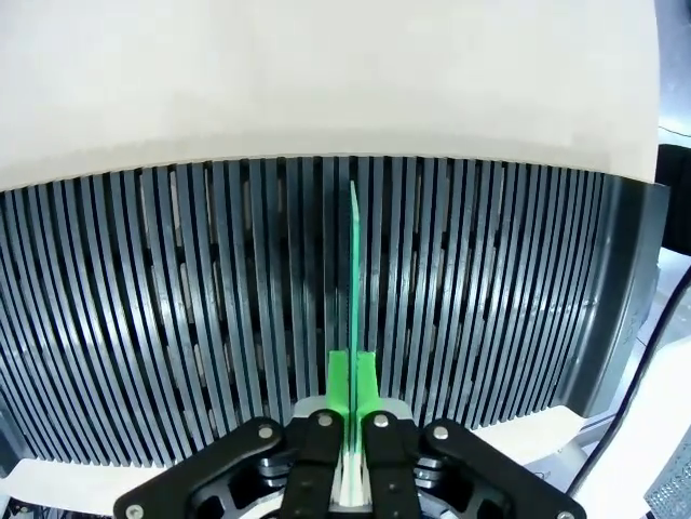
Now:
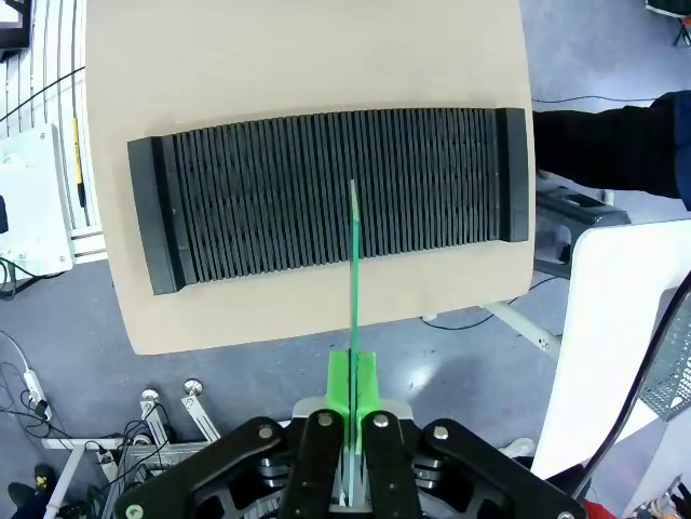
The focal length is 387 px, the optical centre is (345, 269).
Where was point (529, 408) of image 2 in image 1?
hidden
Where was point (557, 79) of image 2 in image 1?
hidden
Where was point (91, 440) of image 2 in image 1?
hidden
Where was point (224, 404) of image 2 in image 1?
hidden
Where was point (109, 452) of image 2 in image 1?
hidden
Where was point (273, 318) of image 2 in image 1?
hidden
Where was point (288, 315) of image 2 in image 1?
hidden
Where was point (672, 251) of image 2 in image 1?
out of view
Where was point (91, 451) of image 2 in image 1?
hidden
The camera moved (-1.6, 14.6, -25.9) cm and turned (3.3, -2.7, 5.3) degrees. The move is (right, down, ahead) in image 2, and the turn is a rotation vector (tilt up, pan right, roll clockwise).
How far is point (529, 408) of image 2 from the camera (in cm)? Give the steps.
In image 1: hidden, so can't triangulate
Depth by eye ≈ 192.5 cm
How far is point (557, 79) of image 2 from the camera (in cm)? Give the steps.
In image 1: hidden, so can't triangulate
Depth by eye ≈ 139.1 cm
